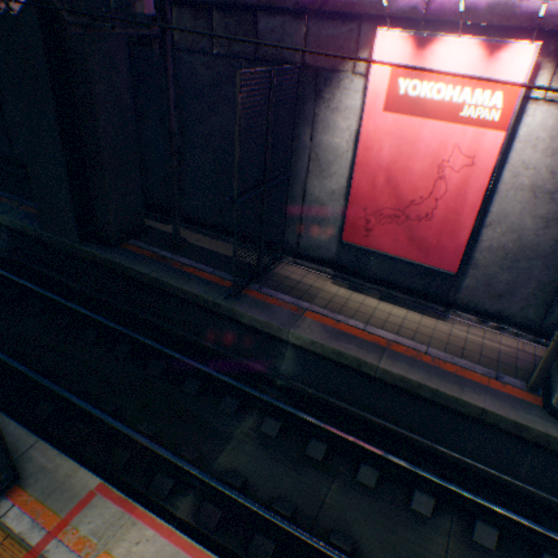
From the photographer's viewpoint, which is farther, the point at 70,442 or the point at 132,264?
the point at 132,264

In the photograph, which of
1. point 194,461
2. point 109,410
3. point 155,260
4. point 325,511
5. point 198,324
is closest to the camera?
point 325,511

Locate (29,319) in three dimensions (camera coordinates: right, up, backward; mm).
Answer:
(-6344, -1023, -10554)

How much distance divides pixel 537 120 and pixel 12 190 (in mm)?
15443

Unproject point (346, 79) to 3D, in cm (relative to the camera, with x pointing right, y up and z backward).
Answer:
(144, 426, -890)

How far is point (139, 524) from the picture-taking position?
214 inches

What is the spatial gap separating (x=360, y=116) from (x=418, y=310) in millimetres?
4699

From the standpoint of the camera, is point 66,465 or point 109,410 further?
point 109,410

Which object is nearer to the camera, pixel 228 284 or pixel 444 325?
pixel 444 325

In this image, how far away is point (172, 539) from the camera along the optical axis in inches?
209

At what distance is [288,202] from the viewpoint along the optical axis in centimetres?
1078

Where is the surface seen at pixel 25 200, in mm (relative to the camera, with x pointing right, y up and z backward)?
(-8345, 2566, -13649)

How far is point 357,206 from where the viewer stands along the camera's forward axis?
368 inches

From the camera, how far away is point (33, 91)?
31.9ft

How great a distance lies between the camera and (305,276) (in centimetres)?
1101

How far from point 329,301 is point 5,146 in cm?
1402

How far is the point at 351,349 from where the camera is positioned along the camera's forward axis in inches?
342

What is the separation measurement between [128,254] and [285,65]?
20.4 feet

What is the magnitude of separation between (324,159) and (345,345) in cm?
443

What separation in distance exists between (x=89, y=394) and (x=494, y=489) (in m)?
8.18

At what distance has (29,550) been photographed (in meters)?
5.06

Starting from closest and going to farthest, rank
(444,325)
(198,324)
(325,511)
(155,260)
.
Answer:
1. (325,511)
2. (444,325)
3. (198,324)
4. (155,260)

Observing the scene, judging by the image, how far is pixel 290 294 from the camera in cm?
1022
